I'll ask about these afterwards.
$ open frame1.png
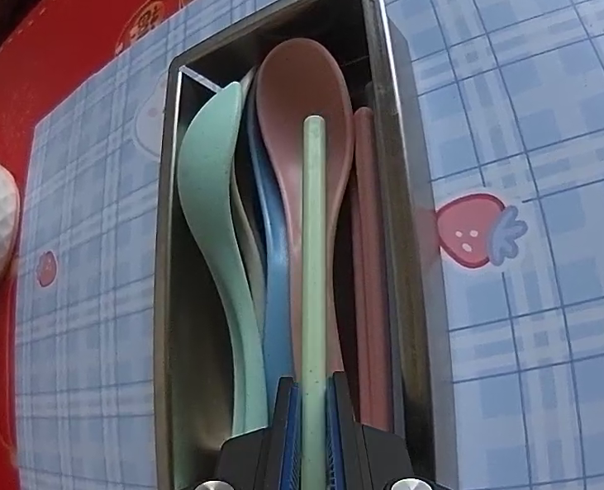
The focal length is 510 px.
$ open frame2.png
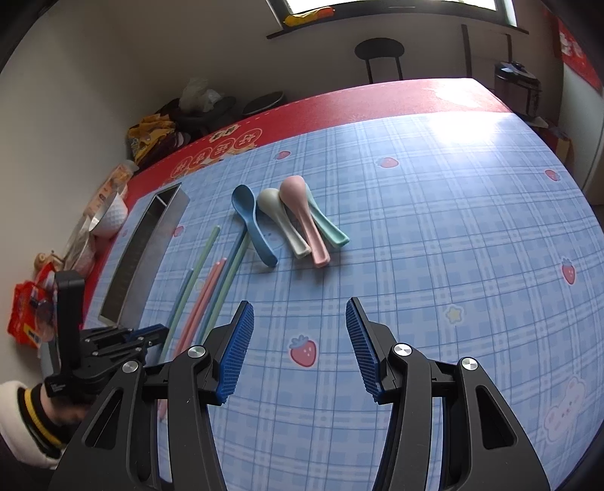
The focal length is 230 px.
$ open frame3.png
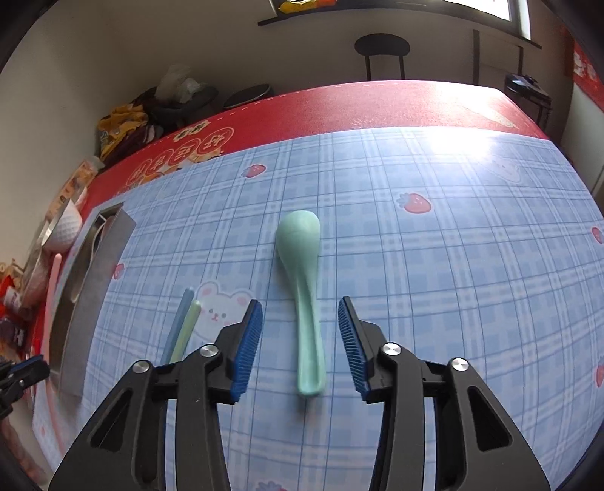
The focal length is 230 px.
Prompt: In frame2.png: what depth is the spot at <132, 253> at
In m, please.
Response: 0.360 m

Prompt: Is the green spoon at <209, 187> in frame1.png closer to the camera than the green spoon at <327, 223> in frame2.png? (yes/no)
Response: yes

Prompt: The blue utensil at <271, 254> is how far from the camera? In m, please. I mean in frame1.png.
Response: 0.166 m

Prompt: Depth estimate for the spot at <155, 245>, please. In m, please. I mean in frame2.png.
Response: 0.332 m

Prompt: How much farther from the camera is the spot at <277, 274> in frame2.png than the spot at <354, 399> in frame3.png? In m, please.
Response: 0.130 m

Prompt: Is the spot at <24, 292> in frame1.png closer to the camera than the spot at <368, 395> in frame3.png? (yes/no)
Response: no

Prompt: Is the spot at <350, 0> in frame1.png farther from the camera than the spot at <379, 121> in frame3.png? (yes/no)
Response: no

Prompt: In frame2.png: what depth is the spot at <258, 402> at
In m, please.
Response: 0.177 m

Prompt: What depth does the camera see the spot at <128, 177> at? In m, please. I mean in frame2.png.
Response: 0.762 m

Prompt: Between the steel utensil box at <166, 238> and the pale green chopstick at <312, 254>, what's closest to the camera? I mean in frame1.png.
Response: the pale green chopstick

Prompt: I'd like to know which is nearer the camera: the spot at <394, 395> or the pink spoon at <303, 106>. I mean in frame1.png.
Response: the spot at <394, 395>

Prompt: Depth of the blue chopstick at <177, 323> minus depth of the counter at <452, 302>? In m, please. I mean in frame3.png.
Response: 0.041 m

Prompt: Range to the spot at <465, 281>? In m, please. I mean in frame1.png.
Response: 0.151 m

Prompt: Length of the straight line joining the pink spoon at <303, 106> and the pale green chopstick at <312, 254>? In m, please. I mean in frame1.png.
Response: 0.063 m

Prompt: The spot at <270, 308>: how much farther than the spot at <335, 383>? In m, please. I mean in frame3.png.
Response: 0.039 m

